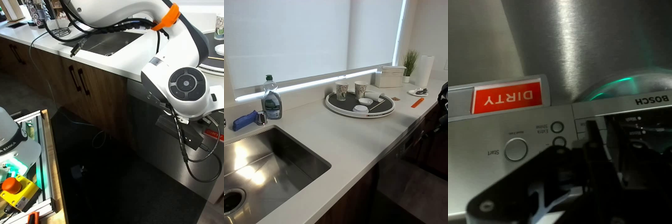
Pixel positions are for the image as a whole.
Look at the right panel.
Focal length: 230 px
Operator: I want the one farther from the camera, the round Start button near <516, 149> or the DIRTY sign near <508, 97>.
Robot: The DIRTY sign.
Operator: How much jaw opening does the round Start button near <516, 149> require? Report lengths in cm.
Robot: About 2.2 centimeters.
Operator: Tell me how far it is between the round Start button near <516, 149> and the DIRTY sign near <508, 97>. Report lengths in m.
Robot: About 0.071 meters.
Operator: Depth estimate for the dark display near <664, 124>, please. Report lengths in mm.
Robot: About 221 millimeters.
